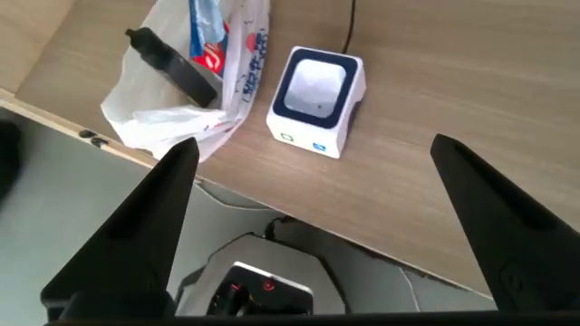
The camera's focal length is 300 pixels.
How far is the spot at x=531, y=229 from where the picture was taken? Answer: roughly 3.0 in
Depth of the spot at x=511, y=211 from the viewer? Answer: roughly 3.3 in
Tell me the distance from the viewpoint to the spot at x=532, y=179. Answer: roughly 12.6 in
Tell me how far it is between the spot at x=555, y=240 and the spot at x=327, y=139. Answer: roughly 10.7 in
